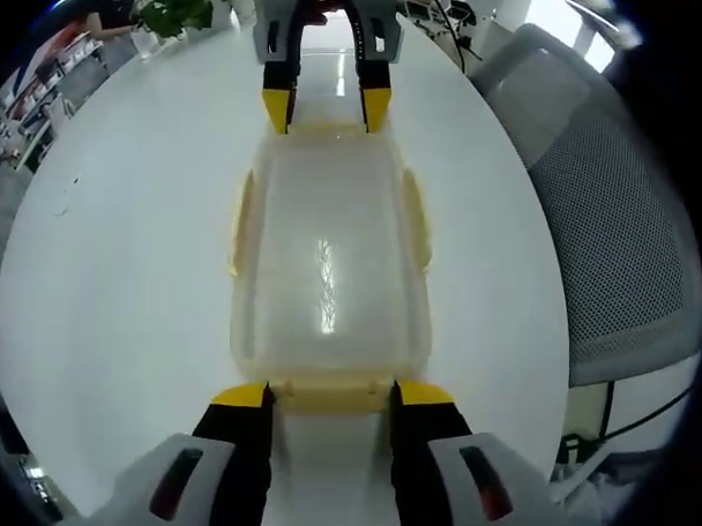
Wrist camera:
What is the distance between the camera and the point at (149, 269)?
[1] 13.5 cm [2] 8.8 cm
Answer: 1
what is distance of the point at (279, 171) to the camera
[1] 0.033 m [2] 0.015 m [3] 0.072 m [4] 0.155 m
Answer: 4
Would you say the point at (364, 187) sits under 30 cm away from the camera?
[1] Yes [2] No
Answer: 1
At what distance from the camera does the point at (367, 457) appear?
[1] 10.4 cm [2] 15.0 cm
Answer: 1
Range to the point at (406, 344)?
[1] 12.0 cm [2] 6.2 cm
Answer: 1
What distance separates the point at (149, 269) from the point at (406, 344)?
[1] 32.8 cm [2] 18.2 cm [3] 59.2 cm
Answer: 2
